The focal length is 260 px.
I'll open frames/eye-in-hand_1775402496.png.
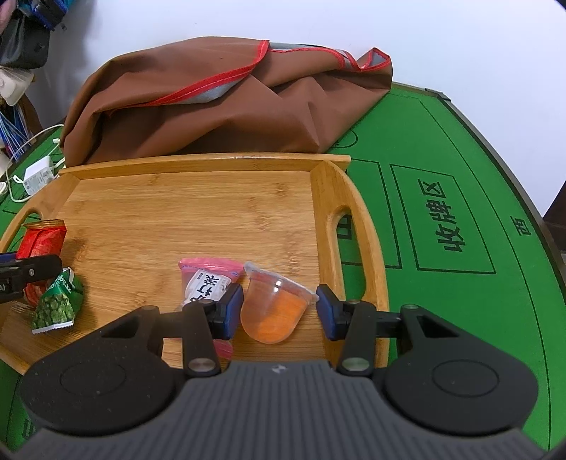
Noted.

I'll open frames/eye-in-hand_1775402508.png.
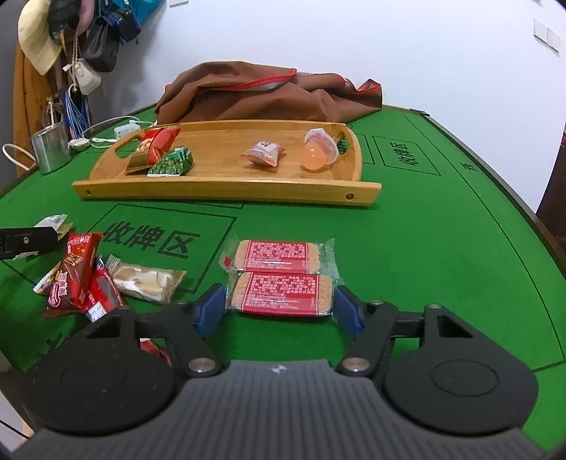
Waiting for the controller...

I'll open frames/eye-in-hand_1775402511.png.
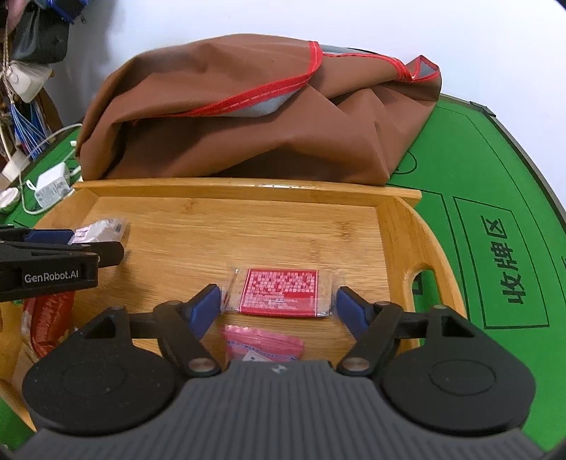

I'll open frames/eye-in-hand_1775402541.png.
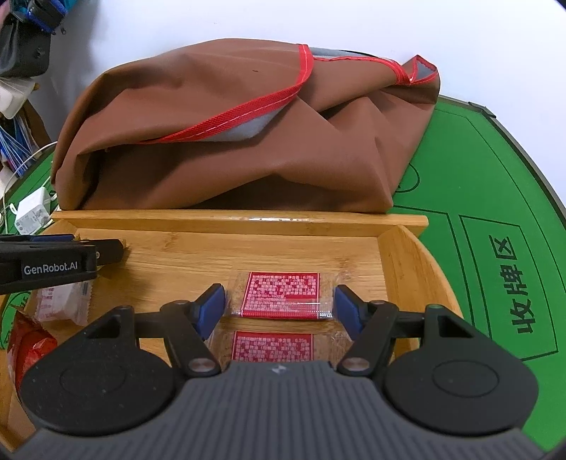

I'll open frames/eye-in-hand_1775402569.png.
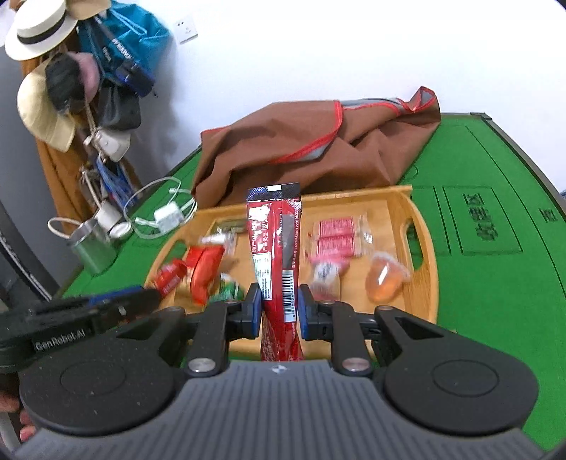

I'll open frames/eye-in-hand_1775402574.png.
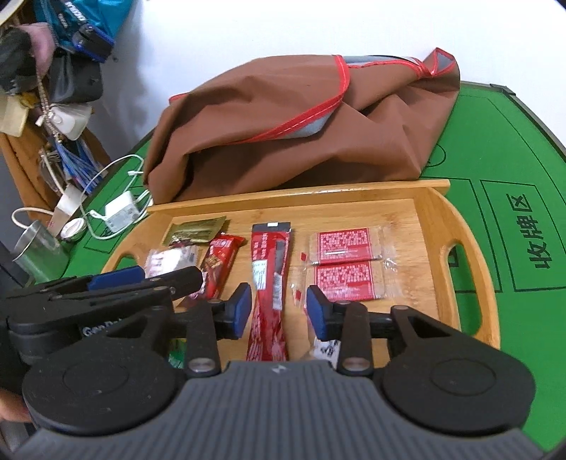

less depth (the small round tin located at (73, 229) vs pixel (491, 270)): pixel (491, 270)
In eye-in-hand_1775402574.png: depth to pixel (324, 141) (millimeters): 242
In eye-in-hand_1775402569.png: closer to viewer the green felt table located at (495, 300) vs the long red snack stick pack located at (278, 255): long red snack stick pack
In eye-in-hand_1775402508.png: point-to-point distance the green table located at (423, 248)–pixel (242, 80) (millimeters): 403
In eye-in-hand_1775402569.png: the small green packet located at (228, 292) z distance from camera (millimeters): 277
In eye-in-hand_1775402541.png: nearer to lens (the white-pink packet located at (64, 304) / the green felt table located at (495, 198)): white-pink packet
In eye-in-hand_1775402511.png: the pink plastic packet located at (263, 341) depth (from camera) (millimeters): 135
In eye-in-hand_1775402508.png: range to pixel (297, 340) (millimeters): 147
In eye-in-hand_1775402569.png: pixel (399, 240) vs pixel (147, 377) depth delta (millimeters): 248
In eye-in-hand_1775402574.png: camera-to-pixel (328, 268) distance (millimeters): 215
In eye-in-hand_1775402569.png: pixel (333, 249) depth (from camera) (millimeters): 316
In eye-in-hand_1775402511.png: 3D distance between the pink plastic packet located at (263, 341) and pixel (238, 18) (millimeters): 672
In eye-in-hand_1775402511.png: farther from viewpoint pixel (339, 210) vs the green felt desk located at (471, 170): green felt desk located at (471, 170)
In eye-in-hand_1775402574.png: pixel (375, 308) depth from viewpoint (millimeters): 185
